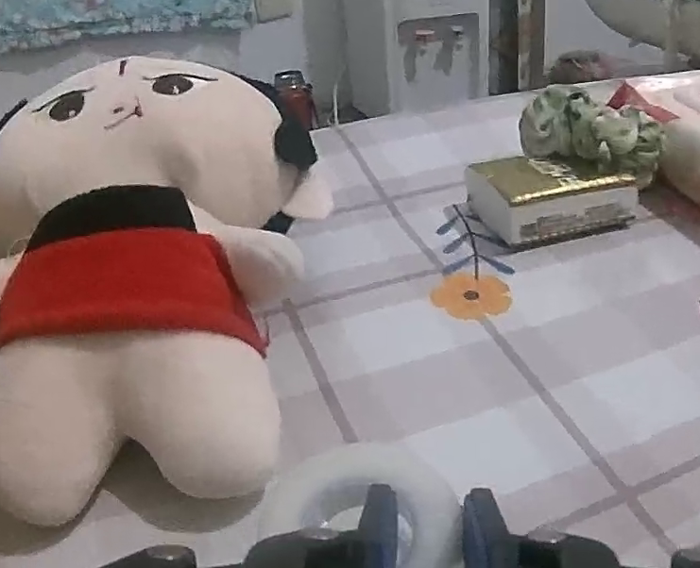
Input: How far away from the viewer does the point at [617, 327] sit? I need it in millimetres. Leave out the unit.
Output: 285
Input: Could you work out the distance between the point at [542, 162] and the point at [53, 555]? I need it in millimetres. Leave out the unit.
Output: 292
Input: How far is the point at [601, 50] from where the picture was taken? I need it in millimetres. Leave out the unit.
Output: 1844
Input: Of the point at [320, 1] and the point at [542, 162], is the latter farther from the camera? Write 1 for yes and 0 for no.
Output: 0
